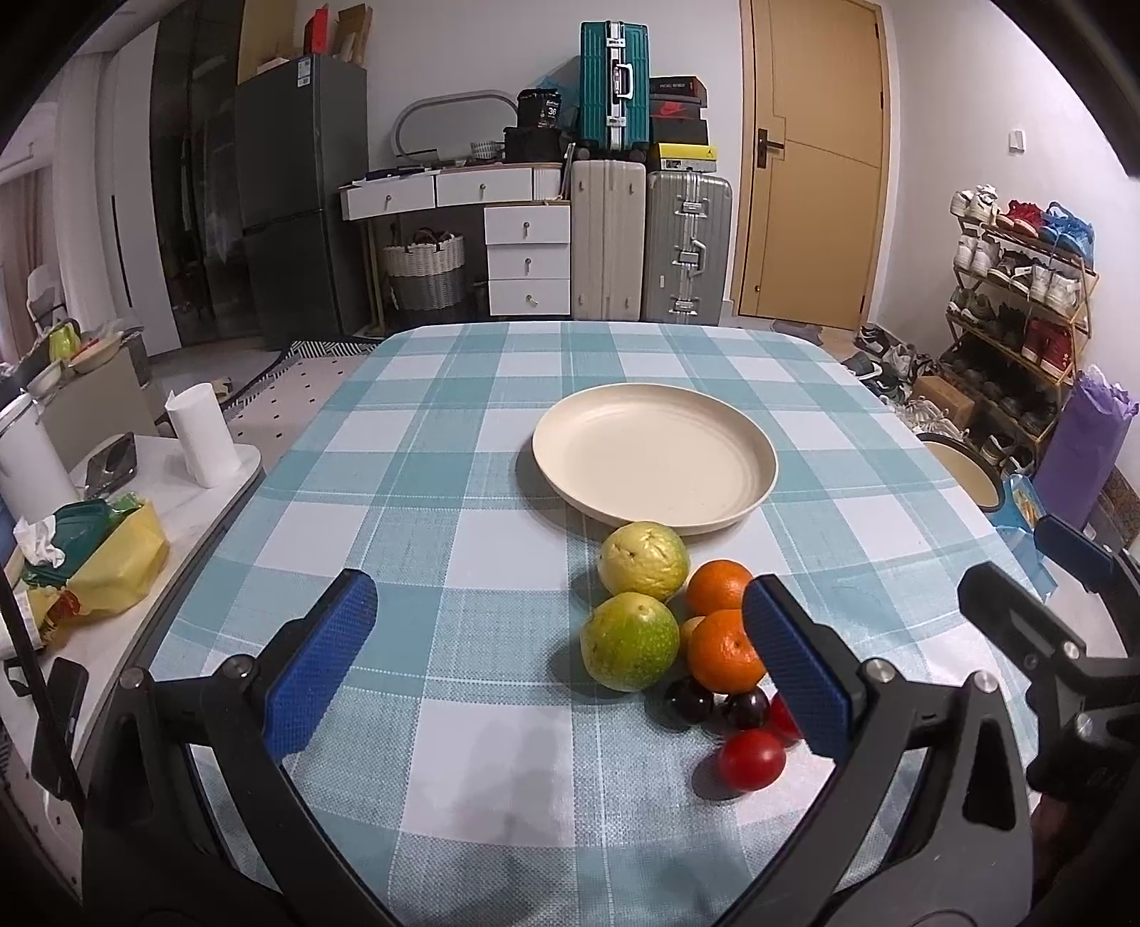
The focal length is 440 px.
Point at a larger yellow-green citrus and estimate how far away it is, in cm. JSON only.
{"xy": [643, 558], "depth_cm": 22.1}
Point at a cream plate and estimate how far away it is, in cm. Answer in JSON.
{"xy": [627, 452], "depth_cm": 36.6}
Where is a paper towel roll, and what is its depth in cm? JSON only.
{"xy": [196, 413], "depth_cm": 40.7}
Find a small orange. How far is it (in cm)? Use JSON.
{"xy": [726, 664], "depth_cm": 16.6}
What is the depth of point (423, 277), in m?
1.67
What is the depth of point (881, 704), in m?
0.06
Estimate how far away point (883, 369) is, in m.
1.54
